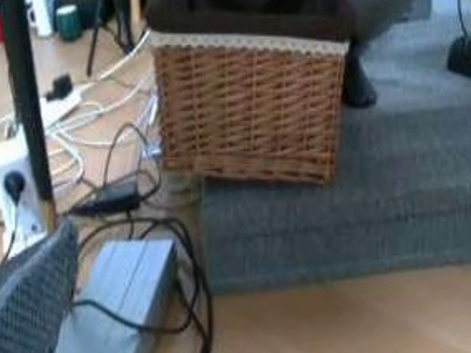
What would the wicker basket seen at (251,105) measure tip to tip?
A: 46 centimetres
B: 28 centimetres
B
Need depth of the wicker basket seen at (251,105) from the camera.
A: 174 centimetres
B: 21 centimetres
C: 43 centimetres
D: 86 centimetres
D
